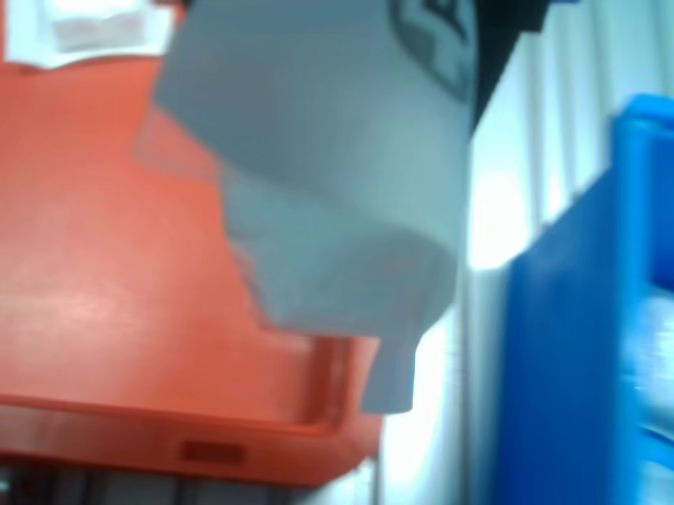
- point (83,159) depth estimate: 33.0 cm
- line length point (60,220) to point (131,282): 4.8 cm
- more distant: point (13,331) or point (130,447): point (13,331)
- depth reading for point (131,282): 31.0 cm
- point (60,220) observed depth: 31.8 cm
- range to point (46,200): 32.0 cm
